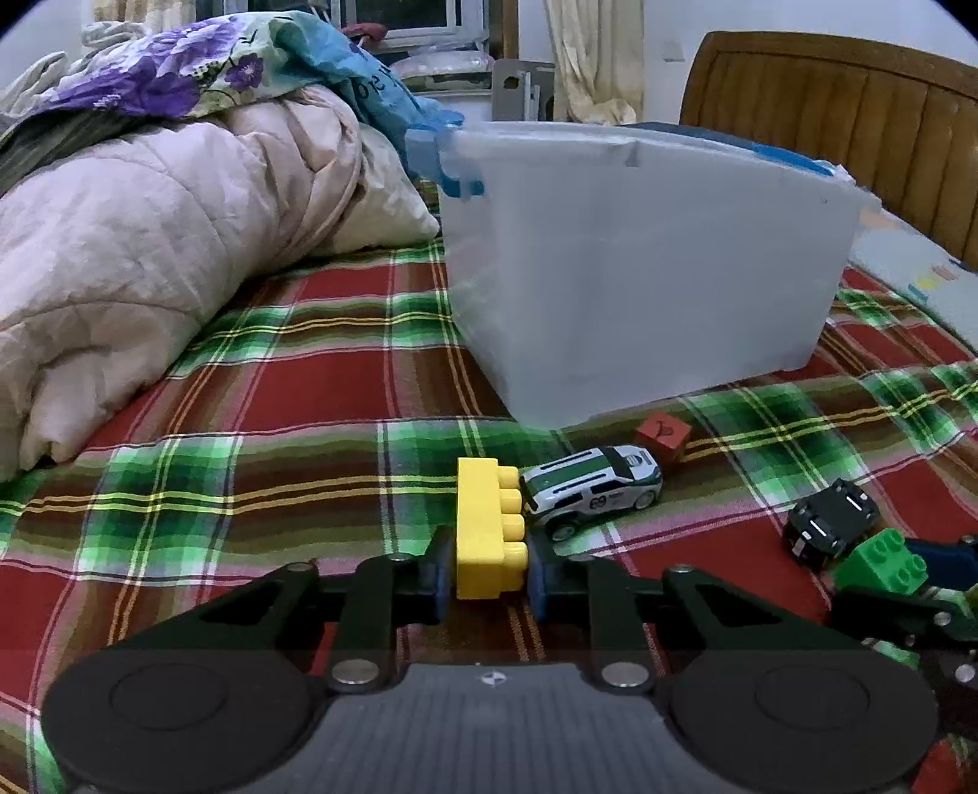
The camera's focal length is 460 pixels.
Question: If a robot asked for the item further left, in the camera's view, chose wrongly, which did it take, the small red cube at [661, 433] or the yellow brick at [485, 528]?
1. the small red cube 2. the yellow brick
Answer: 1

Question: Turn this picture through a half turn: is the small red cube at [661, 433] then on the left or right of it?
1. left 2. right
Answer: 1

